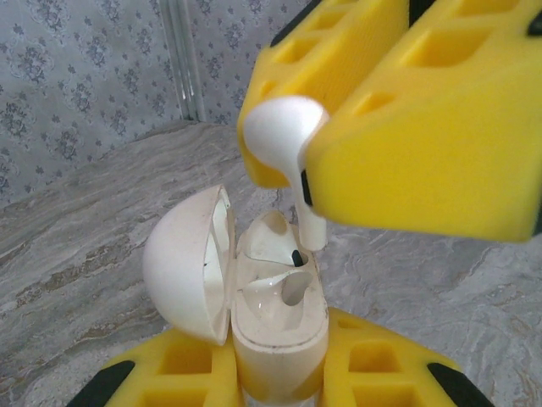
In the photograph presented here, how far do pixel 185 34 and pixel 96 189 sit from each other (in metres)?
0.390

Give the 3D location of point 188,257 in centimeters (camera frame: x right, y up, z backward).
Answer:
(-1.4, -0.9, -5.9)

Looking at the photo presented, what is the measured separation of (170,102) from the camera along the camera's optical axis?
749mm

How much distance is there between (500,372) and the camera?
9.42 inches

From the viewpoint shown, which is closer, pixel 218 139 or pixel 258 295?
pixel 258 295

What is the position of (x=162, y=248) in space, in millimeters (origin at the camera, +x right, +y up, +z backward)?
(-20, -8, -61)

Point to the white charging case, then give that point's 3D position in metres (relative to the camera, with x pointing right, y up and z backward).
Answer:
(279,326), at (0.002, -0.023, -0.062)

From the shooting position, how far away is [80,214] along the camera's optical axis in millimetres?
440

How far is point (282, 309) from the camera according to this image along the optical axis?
0.065 m

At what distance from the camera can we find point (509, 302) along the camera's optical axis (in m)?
0.290

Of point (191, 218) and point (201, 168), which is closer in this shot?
point (191, 218)

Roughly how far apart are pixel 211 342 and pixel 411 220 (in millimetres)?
44

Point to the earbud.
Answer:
(284,141)

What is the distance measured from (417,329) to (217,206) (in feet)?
0.865

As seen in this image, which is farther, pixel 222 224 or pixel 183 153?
pixel 183 153

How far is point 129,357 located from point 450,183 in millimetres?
64

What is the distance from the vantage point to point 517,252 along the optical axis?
13.49 inches

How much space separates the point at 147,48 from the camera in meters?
0.665

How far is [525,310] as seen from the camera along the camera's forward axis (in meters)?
0.282
